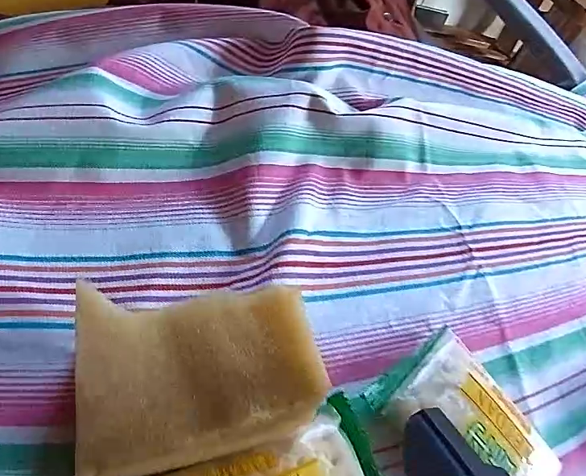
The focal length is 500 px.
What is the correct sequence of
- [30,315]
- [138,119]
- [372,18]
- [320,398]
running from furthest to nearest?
[372,18], [138,119], [30,315], [320,398]

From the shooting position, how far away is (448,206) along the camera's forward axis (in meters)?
0.283

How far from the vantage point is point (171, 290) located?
19.7 cm

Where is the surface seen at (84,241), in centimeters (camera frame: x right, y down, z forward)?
(-8.8, 0.1, 19.6)

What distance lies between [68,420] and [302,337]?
91 millimetres

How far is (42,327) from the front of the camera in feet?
0.557

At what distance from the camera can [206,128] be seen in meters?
0.238

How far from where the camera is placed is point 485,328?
0.247 metres

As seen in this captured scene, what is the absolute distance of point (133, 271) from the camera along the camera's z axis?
7.74 inches

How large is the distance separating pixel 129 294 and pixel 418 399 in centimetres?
12.5

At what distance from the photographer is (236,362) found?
13.2 centimetres

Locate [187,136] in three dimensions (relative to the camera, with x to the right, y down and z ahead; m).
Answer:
(-0.050, -0.050, 0.233)

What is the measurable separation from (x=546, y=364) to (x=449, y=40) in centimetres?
130.2

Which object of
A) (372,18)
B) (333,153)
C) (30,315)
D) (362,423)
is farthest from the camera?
(372,18)

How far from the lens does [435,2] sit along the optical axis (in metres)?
1.279

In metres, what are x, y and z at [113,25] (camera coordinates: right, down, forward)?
(-0.109, -0.139, 0.282)

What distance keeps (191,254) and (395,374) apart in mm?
102

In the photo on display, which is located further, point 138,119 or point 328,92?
point 328,92

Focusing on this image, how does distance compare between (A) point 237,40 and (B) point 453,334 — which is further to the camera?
(A) point 237,40

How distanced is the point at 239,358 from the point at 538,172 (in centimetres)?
30.4

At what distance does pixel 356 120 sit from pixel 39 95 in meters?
0.165

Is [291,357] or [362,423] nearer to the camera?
[291,357]

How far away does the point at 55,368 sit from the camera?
163 millimetres
